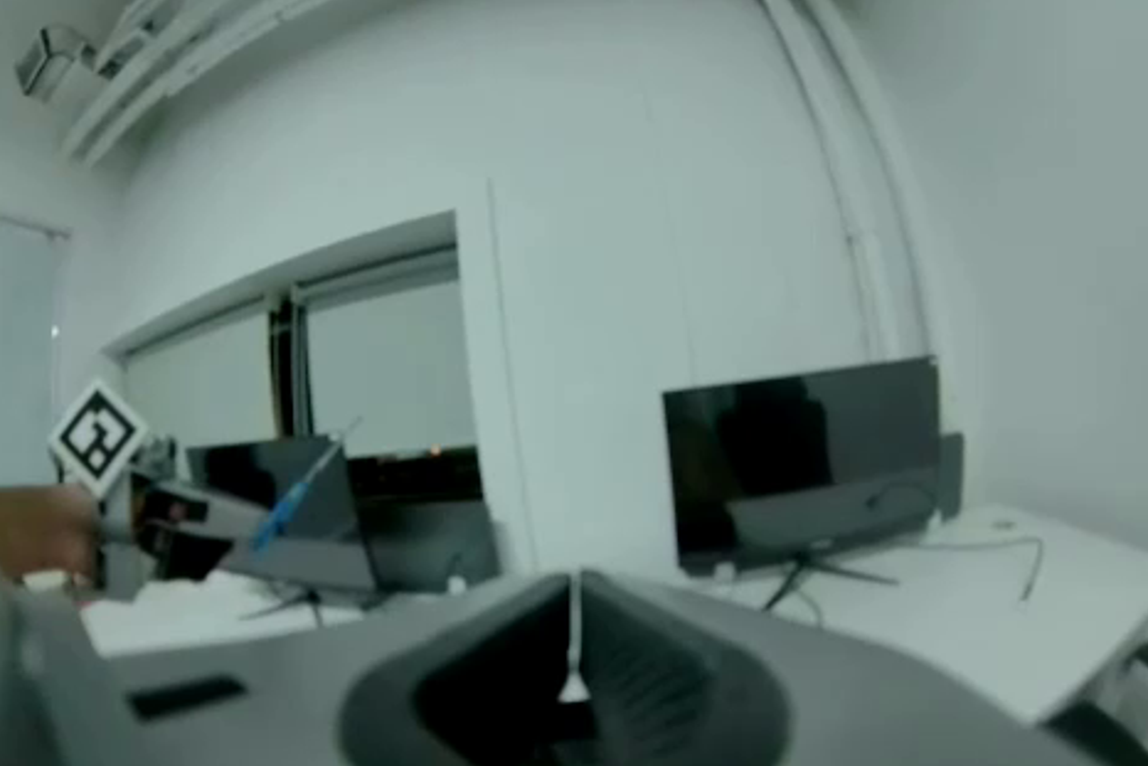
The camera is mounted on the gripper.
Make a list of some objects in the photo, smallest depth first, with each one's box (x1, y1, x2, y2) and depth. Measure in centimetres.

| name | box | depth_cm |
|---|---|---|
| black computer monitor | [665, 360, 941, 574] | 65.7 |
| black computer monitor | [187, 436, 379, 599] | 68.7 |

